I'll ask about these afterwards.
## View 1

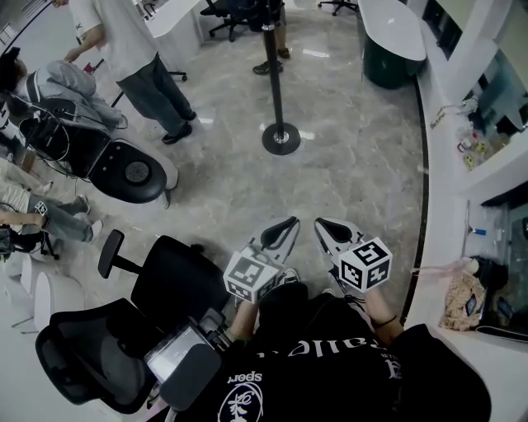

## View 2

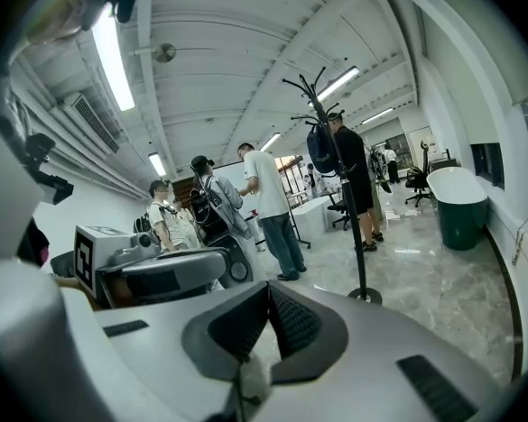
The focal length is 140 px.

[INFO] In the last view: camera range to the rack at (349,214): 2.6 feet.
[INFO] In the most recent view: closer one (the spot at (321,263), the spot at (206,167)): The spot at (206,167).
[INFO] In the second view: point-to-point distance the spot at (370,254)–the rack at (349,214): 3.6 feet.
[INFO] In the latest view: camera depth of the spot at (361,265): 2.7 feet.
